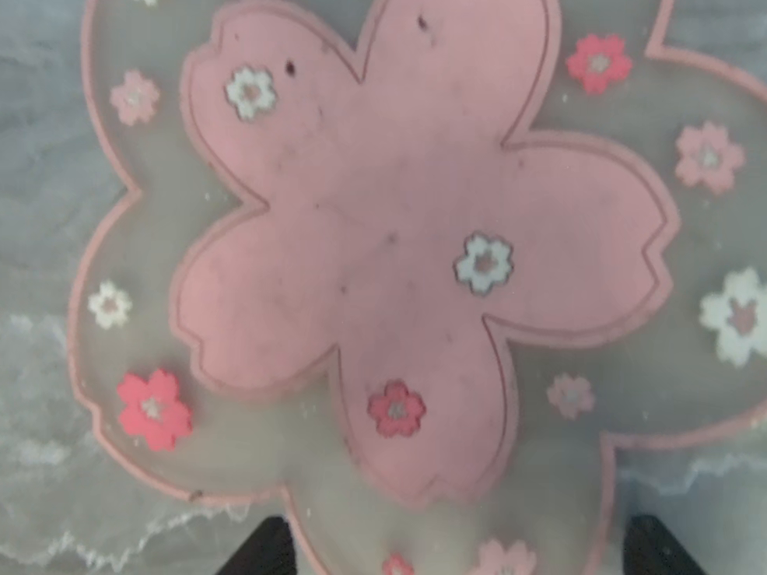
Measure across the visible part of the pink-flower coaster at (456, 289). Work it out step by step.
Real size ≈ 14.3 cm
Edge pixels: (92, 412), (711, 59)
Size in the image = √((711 − 92)² + (412 − 59)²) = 713 px
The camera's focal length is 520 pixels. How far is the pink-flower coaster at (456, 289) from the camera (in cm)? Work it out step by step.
Depth = focal length × real size / size in the image = 520 × 14.3 / 713 = 10.4 cm
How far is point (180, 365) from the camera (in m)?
0.113
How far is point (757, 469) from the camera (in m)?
0.094
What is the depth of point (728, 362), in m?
0.093
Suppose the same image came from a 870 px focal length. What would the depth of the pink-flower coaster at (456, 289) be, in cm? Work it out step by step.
Depth = focal length × real size / size in the image = 870 × 14.3 / 713 = 17.4 cm
